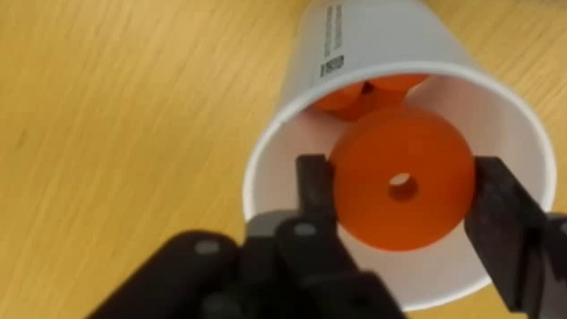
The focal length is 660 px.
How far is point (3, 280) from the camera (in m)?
0.36
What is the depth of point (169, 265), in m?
0.11
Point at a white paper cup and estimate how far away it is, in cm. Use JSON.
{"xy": [373, 34], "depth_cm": 18.8}
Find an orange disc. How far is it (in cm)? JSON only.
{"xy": [400, 152], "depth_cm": 15.9}
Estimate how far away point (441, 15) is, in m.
0.27
